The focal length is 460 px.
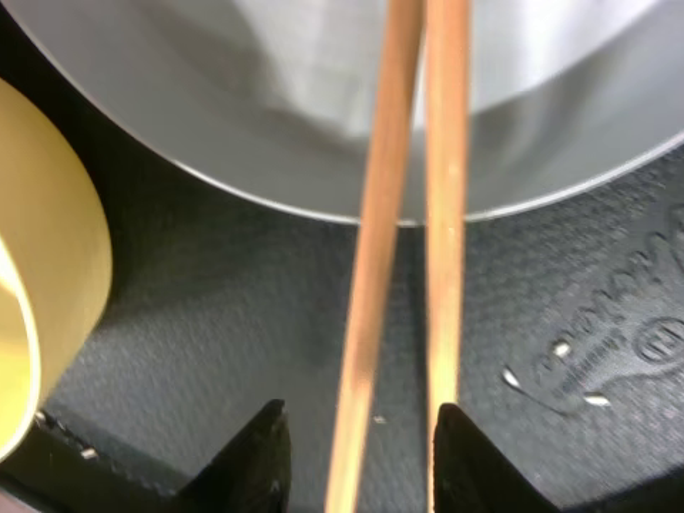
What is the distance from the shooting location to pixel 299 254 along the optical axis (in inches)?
5.30

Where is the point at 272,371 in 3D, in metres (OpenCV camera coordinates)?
(-0.023, 0.038, 0.153)

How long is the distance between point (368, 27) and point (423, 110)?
0.02m

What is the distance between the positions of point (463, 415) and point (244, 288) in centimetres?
8.1

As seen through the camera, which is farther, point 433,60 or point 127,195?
point 127,195

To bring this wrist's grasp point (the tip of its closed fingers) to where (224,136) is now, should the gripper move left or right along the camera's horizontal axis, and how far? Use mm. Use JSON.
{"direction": "left", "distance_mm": 31}

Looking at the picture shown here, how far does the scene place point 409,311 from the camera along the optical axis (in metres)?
0.14

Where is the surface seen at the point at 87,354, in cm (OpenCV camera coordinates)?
(-9.0, 3.5, 16.5)

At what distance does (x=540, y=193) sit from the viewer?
0.09 metres

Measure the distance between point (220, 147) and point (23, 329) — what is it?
0.336 ft

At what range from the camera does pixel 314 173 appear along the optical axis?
0.365 feet

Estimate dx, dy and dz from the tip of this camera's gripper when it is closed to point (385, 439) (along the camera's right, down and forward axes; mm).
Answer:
(12, 27, 60)

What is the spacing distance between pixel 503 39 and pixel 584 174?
36mm

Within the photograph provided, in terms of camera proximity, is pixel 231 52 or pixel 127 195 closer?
pixel 231 52

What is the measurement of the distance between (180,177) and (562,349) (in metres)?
0.12

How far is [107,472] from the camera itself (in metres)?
0.19

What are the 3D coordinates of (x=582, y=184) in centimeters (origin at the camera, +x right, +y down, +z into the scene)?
(4.7, -1.4, 9.0)

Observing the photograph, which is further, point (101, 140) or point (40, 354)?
point (101, 140)

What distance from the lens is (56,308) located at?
0.11 meters

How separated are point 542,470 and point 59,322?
147 mm

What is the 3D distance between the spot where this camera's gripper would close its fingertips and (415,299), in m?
0.05

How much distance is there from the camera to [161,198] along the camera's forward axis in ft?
0.45

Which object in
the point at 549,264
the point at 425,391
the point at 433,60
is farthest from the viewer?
the point at 425,391

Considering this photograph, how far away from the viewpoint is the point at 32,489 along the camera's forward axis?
17.8 cm

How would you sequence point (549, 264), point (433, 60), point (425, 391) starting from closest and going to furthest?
point (433, 60) → point (549, 264) → point (425, 391)

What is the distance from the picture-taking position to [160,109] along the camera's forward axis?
0.365 ft

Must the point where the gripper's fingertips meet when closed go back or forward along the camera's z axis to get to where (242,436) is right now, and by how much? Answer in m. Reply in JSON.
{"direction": "back", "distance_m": 0.019}
